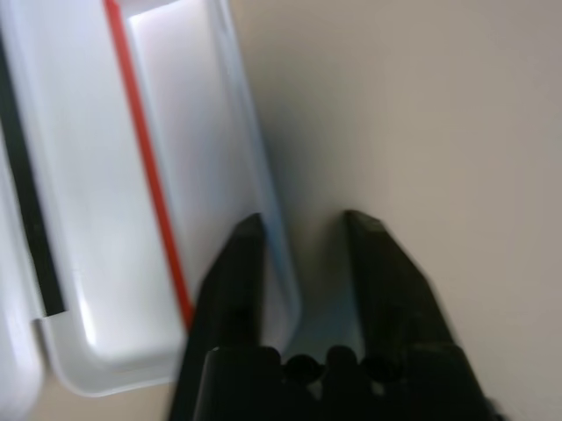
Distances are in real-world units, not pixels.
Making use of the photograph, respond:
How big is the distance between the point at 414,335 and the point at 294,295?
0.059m

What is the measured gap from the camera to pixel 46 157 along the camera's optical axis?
0.429 ft

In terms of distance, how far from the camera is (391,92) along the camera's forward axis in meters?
0.115

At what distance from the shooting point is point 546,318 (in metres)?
0.112

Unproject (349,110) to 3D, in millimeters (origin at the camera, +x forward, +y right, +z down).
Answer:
(116, 23, -35)

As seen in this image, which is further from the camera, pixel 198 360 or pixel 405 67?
pixel 405 67

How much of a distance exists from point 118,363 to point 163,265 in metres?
0.041

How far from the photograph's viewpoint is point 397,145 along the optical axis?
115 mm

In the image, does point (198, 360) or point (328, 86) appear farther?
point (328, 86)

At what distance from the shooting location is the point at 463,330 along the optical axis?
0.114 m

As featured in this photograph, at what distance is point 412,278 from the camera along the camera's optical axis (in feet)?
0.274

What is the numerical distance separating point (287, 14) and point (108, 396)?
0.151 meters

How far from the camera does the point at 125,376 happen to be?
12.8cm

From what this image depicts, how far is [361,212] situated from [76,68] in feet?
0.378

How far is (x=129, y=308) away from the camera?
131 mm

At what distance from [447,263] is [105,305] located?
12.5 cm

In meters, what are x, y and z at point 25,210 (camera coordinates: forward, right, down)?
(0.129, -0.095, -0.001)

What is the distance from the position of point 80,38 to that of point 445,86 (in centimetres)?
13.1

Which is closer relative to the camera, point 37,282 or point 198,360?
point 198,360

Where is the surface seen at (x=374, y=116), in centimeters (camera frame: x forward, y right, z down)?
(11.6, 3.1, -3.2)

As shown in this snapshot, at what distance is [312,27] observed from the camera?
0.386 feet
